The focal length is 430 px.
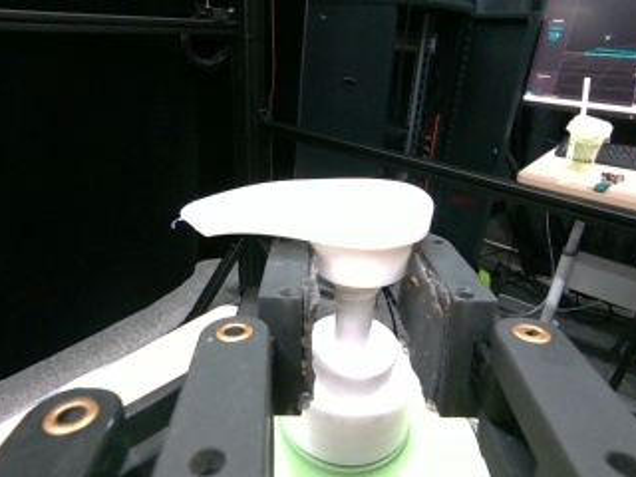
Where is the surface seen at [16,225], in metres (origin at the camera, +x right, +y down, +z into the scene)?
(-0.760, -0.033, 1.085)

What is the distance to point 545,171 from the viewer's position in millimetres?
1112

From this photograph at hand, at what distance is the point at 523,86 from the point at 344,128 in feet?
1.926

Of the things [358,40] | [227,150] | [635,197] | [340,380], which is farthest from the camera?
[227,150]

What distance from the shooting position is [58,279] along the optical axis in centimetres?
122.7

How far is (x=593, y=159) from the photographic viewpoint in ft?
3.679

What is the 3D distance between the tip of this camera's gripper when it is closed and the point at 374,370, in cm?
4.1

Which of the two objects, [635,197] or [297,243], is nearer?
[297,243]

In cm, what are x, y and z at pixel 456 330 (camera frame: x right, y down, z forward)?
(2.5, 1.7, 7.8)

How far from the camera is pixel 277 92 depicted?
1444 mm

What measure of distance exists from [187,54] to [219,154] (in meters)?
0.376

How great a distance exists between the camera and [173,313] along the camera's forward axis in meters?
1.585

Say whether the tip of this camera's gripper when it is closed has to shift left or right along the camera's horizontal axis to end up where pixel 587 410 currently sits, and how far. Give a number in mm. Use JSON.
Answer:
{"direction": "right", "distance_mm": 25}

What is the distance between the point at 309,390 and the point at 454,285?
0.034 meters

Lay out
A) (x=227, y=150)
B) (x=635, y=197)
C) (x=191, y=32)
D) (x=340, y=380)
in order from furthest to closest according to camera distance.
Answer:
1. (x=227, y=150)
2. (x=191, y=32)
3. (x=635, y=197)
4. (x=340, y=380)

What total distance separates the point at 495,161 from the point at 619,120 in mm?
396

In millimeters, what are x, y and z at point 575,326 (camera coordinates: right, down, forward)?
(1037, 356, 1727)

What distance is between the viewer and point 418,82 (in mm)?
1899

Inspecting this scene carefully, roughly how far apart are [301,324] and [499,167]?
1.498 metres

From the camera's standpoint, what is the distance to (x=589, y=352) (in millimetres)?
1593

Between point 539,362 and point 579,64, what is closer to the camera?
point 539,362

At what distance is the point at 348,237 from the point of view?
0.092 metres

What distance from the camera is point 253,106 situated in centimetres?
137.3

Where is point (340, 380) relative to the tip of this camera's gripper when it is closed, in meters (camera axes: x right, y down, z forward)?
(-0.002, 0.037, 0.020)

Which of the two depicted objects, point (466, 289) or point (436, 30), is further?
point (436, 30)

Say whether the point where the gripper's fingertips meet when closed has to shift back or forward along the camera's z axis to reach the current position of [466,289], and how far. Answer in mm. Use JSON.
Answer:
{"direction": "back", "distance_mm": 31}

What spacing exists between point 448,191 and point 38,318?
5.368ft
